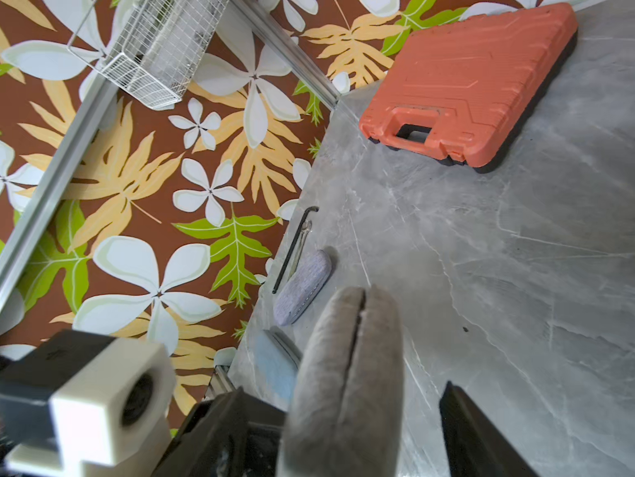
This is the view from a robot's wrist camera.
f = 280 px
1. Along the approach axis only, how far from the fingertips to the grey case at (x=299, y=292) in inches? Just the number.
14.1
2. From the wrist camera, does the grey case show up left or right of the gripper?
left
